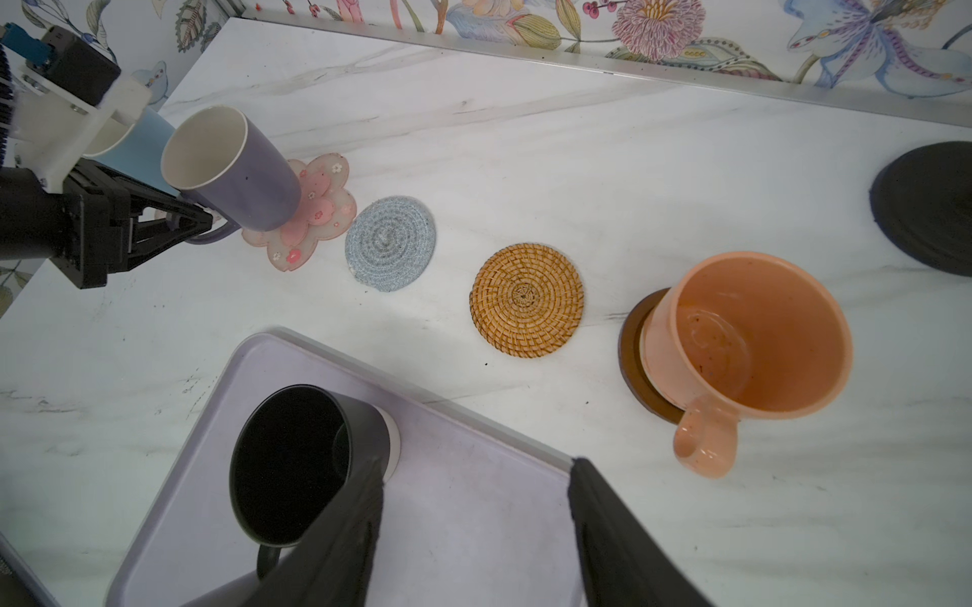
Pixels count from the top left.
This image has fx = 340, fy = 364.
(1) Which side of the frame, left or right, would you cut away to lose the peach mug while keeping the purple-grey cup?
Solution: right
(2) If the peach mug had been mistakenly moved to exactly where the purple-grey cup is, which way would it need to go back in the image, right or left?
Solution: right
